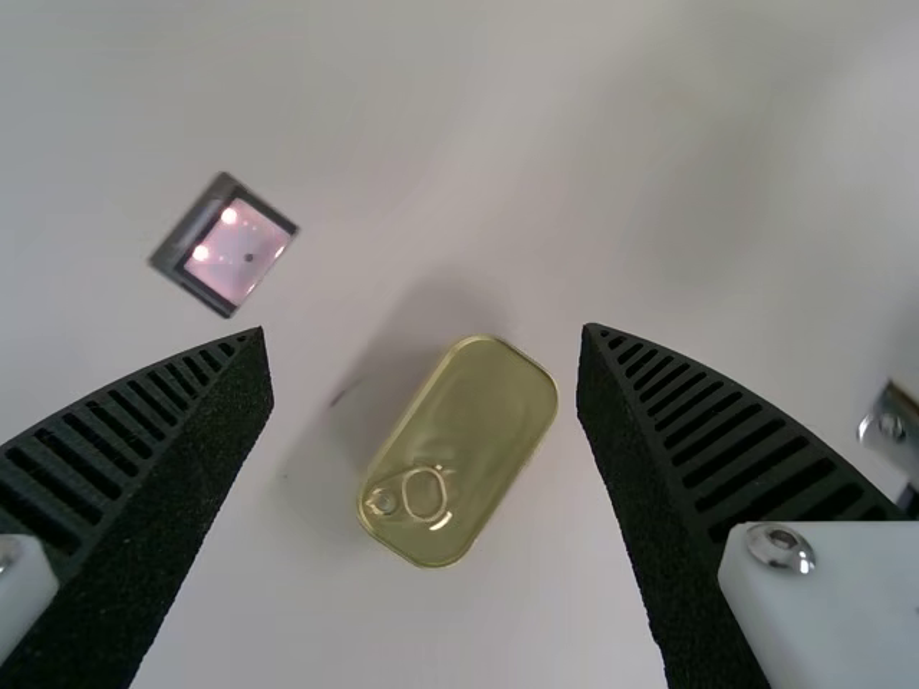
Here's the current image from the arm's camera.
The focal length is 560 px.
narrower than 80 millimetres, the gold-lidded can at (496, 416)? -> Yes
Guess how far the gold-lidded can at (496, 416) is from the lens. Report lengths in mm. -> From the viewpoint of this photo, the gold-lidded can at (496, 416) is 258 millimetres away.
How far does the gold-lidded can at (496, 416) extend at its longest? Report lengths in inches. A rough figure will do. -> At its longest, the gold-lidded can at (496, 416) measures roughly 4 inches.
